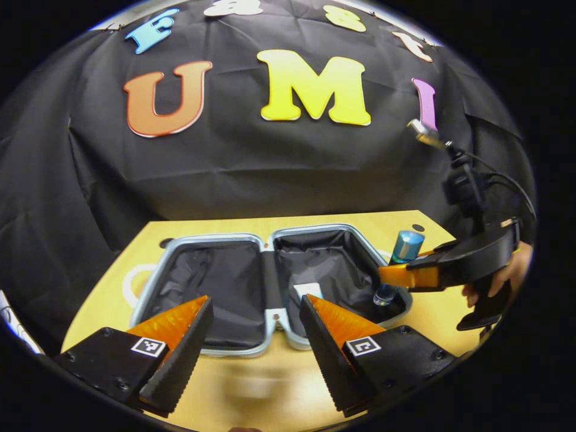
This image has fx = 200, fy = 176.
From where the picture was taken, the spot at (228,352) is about 177 mm away.
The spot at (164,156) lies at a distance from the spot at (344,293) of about 618 mm.
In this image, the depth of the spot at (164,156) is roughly 454 mm.
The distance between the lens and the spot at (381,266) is 334 mm.
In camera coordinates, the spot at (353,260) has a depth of 423 mm.
